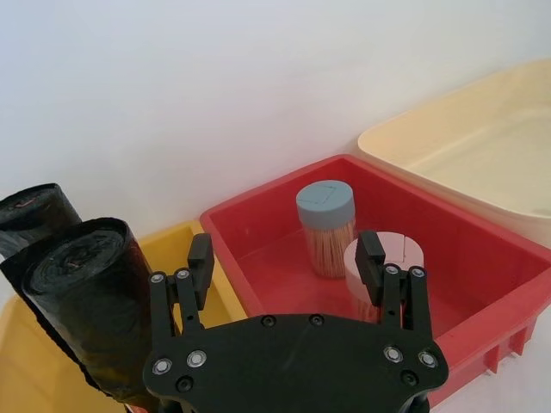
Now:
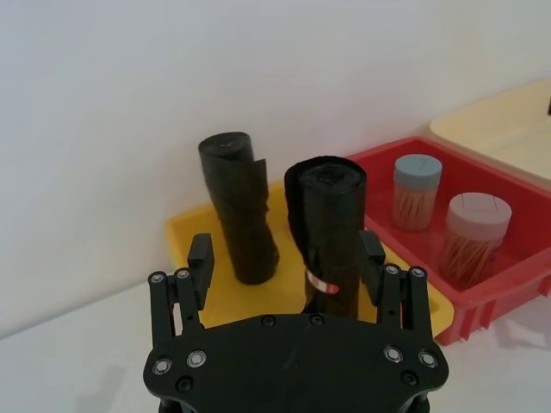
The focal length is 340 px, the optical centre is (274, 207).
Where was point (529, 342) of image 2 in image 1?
out of view
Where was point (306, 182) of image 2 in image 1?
[35, 272]
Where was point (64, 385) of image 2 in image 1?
out of view
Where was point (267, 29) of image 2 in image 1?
[93, 47]
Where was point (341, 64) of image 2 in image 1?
[217, 79]
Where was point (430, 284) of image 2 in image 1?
hidden
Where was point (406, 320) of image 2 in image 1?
on the gripper
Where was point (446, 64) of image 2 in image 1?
[367, 65]
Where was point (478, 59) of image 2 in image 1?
[409, 56]
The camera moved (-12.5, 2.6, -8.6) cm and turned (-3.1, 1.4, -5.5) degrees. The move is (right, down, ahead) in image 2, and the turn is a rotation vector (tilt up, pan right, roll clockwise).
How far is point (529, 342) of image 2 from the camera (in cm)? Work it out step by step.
Match in image 1: out of view, so can't triangulate
Depth: about 28.6 cm
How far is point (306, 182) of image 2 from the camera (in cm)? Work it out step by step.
Match in image 1: (35, 272)
Lens distortion: small
With the camera's turn undone = (35, 272) rotated by (3.1, -1.4, 5.5) degrees = (20, 230)
Parallax in x = 20 - 306 = -286 px
Pixels from centre = 20 - 274 = -254 px
Depth = (focal length * move right - pixels from centre * move ahead) / parallax = (340 * (-12.5) - (-254) * (-8.6)) / (-286) = (-4250 - 2184.4) / (-286) = -6434.4 / (-286) = 22.5 cm
